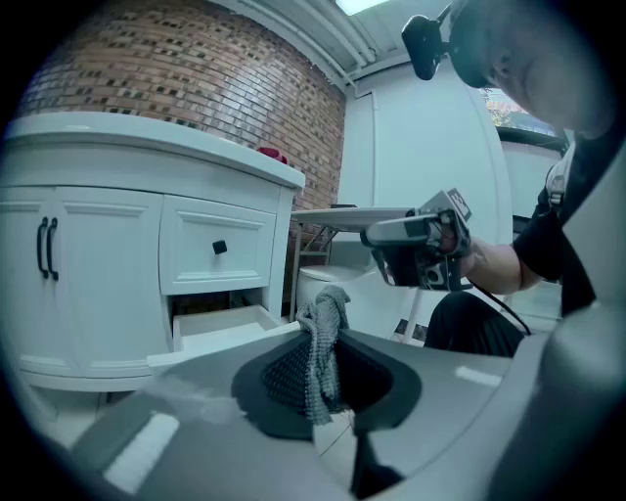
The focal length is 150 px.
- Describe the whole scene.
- A white cabinet with a pale countertop stands against a brick-patterned wall, and one of its lower drawers is open. On the right, a person in dark clothes with a device strapped to their head is holding a piece of handheld equipment. In the foreground, the camera's own gripper holds a gray textured piece of fabric.
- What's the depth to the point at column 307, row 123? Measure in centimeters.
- It's 99.8 centimetres away.
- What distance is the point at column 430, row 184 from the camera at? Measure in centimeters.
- It's about 92.9 centimetres away.
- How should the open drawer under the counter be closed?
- Push its front gently inward
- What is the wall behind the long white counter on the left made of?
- Brown brick or brick-style tile
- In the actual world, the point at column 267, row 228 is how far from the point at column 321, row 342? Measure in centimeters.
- roughly 39.4 centimetres
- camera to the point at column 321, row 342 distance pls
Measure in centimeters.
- 9.0 centimetres, roughly.
